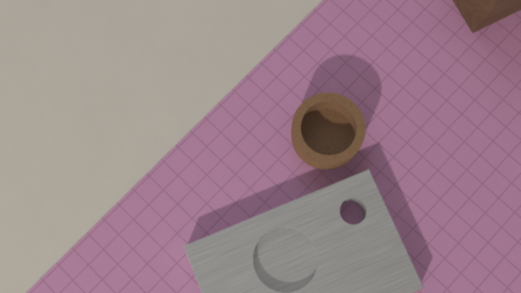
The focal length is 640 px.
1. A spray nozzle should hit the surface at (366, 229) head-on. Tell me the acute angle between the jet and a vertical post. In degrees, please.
around 0°
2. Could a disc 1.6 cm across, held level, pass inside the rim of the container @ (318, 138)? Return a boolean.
true
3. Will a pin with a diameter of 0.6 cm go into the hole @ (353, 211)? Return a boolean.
true
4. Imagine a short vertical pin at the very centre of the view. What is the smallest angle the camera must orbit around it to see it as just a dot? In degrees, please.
around 12°
